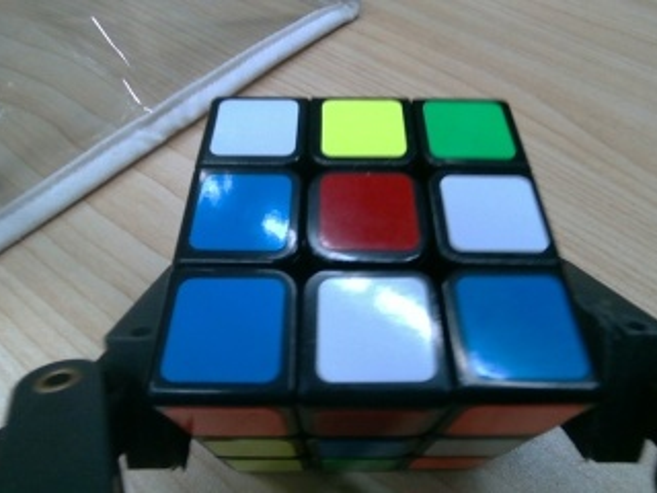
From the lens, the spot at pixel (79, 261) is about 12.9 cm away.
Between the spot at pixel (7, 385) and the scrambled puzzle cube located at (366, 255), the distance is 10.3 cm.
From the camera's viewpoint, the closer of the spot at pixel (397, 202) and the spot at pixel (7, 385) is the spot at pixel (397, 202).
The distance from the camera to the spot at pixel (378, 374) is 5.1 cm.
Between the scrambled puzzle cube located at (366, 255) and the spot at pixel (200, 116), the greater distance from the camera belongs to the spot at pixel (200, 116).
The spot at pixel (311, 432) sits 6.2 cm from the camera.
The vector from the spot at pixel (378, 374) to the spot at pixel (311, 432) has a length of 1.7 cm.
